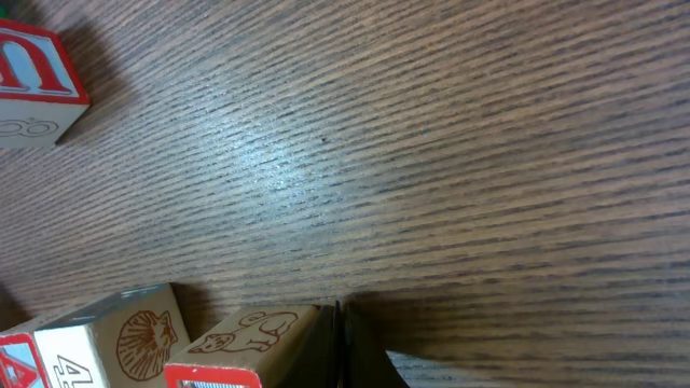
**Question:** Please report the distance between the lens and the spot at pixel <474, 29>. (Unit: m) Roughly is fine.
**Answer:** 0.07

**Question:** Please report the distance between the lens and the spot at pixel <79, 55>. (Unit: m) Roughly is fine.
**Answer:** 0.12

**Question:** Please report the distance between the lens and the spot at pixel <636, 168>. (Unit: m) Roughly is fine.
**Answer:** 0.07

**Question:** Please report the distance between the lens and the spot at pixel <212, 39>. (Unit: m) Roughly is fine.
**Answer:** 0.10

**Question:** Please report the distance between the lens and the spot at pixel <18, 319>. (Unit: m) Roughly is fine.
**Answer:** 0.17

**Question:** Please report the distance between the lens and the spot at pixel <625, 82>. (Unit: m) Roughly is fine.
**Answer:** 0.07

